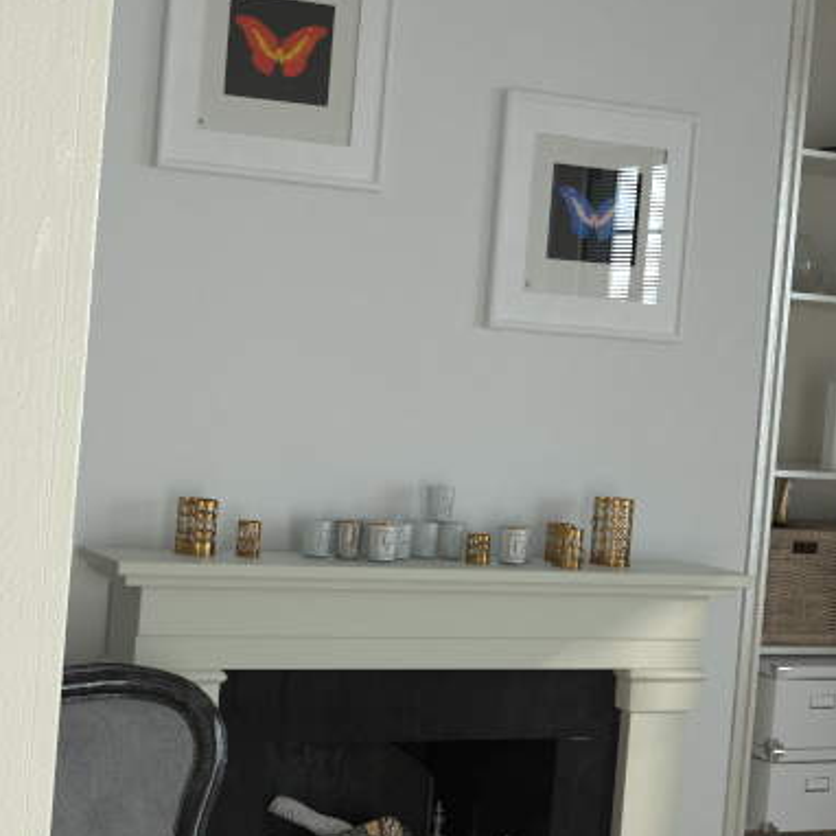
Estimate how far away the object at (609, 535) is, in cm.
409.2
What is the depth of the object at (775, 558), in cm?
472.0
